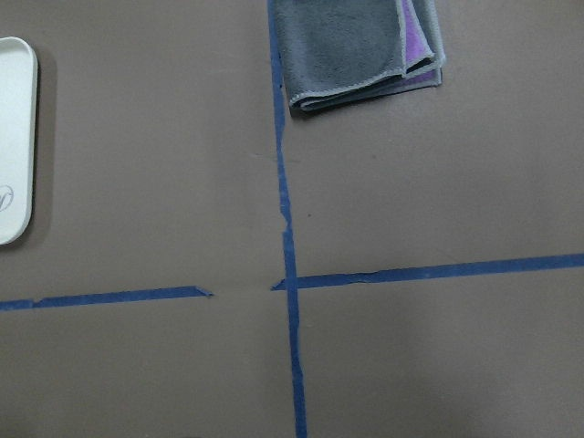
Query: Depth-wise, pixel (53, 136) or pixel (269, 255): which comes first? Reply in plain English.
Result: When pixel (53, 136) and pixel (269, 255) are compared by distance to the camera, the closer is pixel (269, 255).
